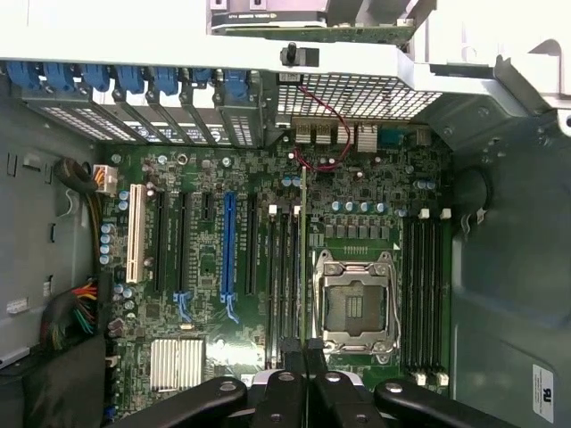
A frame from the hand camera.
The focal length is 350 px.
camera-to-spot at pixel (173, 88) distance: 0.206 meters
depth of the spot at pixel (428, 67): 0.194 meters
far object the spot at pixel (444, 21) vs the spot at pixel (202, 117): the spot at pixel (444, 21)
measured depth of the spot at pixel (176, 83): 0.206 meters
